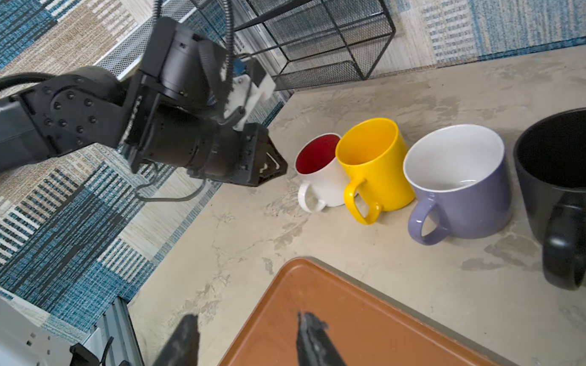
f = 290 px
The vector from the surface at (221, 61) to the surface at (230, 294) has a length of 37.0 centimeters.
The distance between the lens and the surface at (221, 61) is 24.3 centimeters.
As far as I can tell, the surface at (230, 294) is 48.4 centimeters from the camera.
Going straight from the surface at (448, 166) to the surface at (306, 268) covers 22.1 centimeters.
Along the camera's viewing axis, the surface at (71, 180) is 58.1 centimeters out.
From the lens, the surface at (463, 344) is about 28.3 centimeters away.
The camera sees the surface at (482, 61) at a depth of 51.7 centimeters.
Looking through the camera, the surface at (306, 268) is about 43.1 centimeters away.
